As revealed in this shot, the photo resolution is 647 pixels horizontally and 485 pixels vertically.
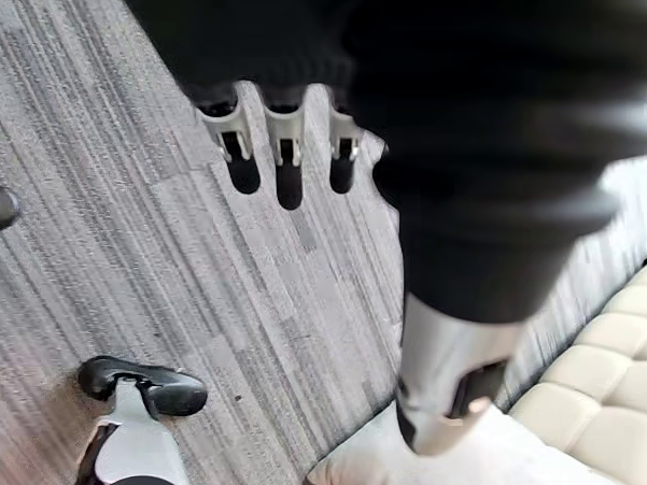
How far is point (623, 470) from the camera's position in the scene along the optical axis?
60.4cm

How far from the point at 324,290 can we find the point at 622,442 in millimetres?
710

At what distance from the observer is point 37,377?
0.467m

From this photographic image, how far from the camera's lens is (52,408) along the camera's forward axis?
474mm

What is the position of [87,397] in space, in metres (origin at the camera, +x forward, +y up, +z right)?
(0.497, -0.240, -0.364)

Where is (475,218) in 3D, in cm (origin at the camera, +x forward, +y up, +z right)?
(5.3, 0.4, 2.5)

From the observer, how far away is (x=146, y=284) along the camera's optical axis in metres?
0.541

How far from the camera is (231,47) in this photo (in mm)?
71

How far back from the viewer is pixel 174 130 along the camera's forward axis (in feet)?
1.865

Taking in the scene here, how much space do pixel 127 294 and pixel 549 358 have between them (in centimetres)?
126.1

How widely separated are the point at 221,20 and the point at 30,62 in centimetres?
62.1

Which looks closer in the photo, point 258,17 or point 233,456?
point 258,17

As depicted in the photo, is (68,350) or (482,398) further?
(68,350)

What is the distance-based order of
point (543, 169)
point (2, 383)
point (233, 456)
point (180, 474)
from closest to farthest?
point (543, 169)
point (180, 474)
point (2, 383)
point (233, 456)

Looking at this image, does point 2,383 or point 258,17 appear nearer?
point 258,17

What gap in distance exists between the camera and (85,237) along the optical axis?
506mm

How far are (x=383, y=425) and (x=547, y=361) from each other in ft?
2.377

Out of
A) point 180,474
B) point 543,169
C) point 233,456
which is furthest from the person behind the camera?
point 233,456

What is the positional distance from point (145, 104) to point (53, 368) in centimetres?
43.3

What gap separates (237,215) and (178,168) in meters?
0.126

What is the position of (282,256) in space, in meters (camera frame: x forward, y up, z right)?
(0.653, -0.028, -0.082)

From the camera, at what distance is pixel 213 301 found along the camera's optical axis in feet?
1.931

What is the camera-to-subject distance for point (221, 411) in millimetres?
584
